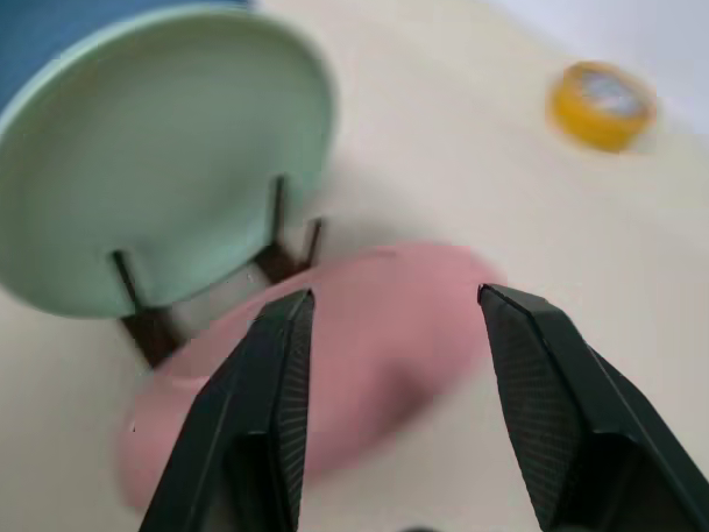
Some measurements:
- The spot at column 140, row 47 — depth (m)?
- 0.170 meters
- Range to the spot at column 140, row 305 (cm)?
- 26.4 centimeters
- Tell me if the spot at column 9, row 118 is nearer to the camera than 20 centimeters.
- yes
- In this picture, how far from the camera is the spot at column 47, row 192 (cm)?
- 19.4 centimeters
